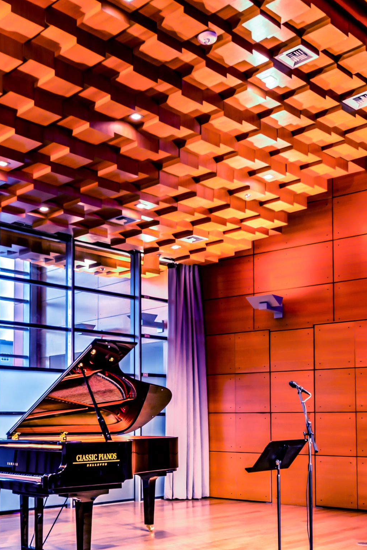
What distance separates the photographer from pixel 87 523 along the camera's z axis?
4.39 meters

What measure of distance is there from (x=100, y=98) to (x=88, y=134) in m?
0.55

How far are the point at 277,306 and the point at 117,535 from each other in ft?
12.3

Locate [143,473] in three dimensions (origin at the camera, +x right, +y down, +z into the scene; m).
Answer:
(-0.36, 1.81, 5.63)

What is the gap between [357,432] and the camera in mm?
7431

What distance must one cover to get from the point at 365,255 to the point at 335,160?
1.28 metres

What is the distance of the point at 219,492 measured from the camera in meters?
8.91

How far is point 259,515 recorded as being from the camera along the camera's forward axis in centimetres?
712

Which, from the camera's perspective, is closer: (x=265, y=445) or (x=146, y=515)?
(x=146, y=515)

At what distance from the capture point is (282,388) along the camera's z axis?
8.34 m

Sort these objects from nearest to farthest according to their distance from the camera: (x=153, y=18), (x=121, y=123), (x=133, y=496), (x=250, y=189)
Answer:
(x=153, y=18), (x=121, y=123), (x=250, y=189), (x=133, y=496)

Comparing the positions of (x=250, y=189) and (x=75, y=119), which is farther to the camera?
(x=250, y=189)

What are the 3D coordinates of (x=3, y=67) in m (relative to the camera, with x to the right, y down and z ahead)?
(-1.32, -1.50, 4.83)

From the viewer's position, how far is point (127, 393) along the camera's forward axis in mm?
5487

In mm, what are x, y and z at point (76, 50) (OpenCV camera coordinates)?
(-770, -1585, 4746)

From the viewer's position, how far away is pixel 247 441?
8.66m

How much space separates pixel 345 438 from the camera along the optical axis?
7535 mm

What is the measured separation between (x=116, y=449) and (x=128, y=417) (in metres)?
0.87

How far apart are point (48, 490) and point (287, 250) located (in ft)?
17.2

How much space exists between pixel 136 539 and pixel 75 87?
3974 millimetres

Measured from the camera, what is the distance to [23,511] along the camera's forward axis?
496cm

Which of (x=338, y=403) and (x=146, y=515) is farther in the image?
(x=338, y=403)

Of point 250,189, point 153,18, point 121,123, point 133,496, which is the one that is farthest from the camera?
point 133,496
